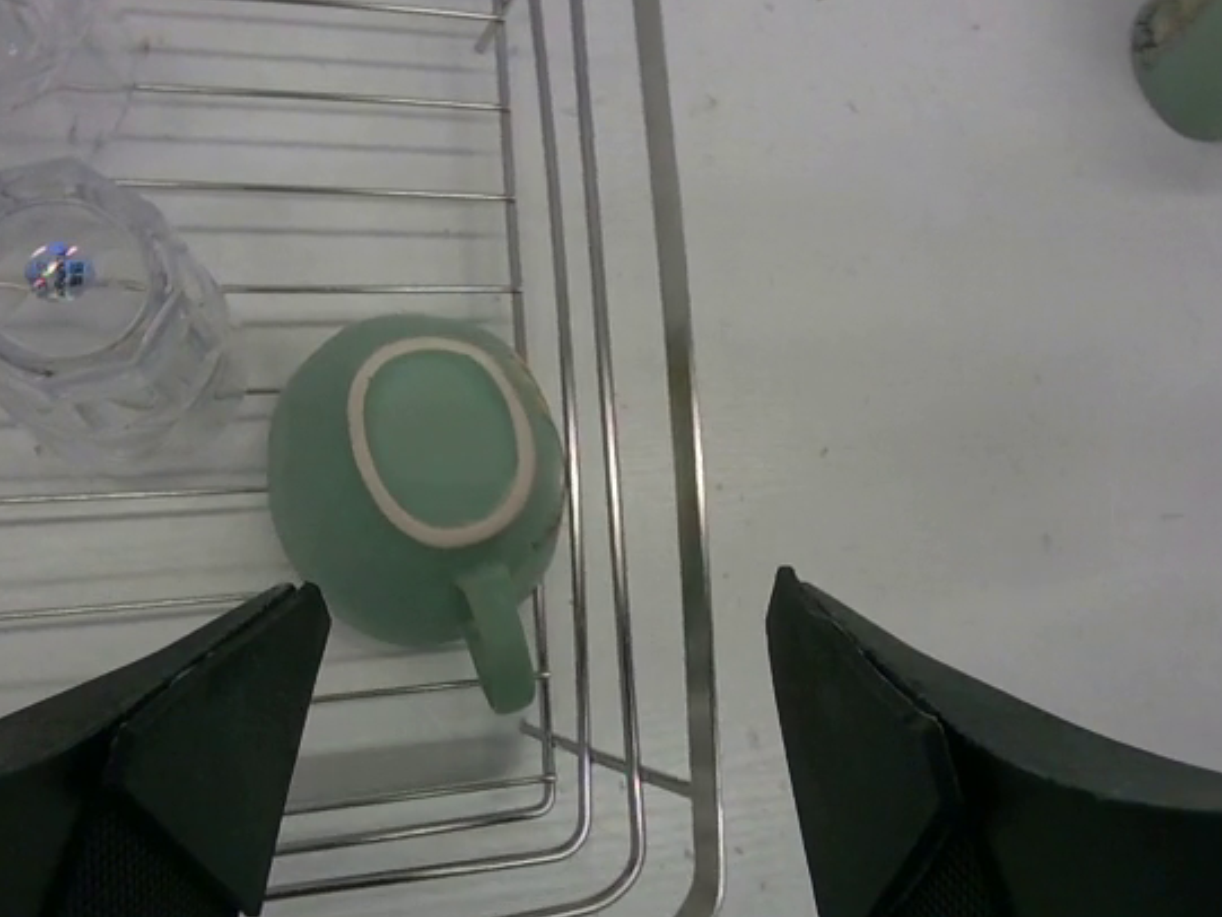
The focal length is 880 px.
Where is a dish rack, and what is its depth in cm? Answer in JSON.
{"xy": [376, 136], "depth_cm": 29.4}
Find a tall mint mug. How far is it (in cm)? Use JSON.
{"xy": [416, 452], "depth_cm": 20.5}
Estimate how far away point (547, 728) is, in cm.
28.8
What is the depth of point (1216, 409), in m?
0.38
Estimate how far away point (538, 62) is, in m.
0.30
